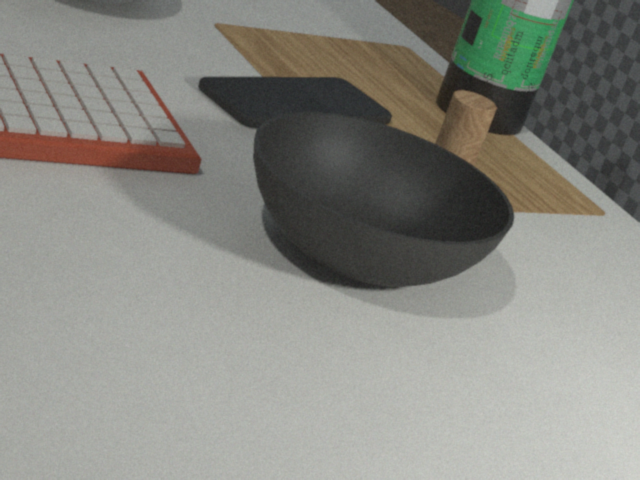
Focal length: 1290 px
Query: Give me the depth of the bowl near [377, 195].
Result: roughly 82.7 cm
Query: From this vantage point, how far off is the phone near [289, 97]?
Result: roughly 95.7 cm
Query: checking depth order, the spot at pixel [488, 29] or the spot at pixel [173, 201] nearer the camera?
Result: the spot at pixel [173, 201]
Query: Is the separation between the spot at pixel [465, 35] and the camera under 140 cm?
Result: yes
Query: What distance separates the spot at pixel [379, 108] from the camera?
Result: roughly 99.3 cm
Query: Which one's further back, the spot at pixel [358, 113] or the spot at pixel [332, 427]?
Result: the spot at pixel [358, 113]
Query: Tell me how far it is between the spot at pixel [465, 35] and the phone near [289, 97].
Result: roughly 17.0 cm
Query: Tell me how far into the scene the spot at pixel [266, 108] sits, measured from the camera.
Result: roughly 92.3 cm
